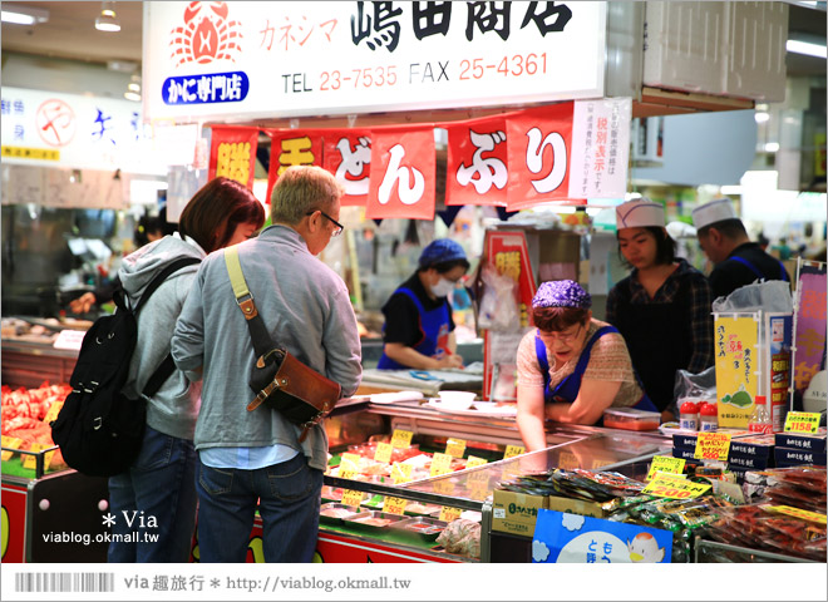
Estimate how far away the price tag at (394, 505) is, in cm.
325.4
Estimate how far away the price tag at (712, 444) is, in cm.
316.0
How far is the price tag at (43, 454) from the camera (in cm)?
424.2
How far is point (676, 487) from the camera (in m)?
2.846
